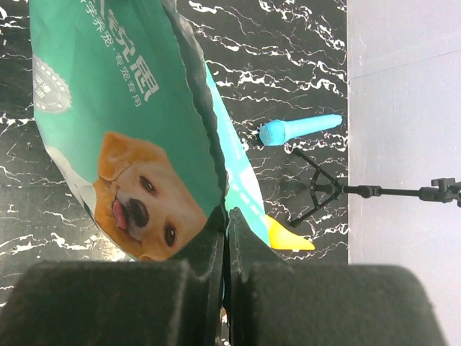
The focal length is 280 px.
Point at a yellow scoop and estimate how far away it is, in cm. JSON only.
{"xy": [282, 239], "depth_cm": 52.1}
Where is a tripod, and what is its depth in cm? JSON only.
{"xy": [447, 191], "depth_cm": 40.2}
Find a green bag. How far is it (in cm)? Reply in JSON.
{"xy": [138, 133], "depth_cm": 16.1}
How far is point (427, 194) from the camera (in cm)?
41.8
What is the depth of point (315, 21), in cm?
63.8
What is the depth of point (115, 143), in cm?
17.9
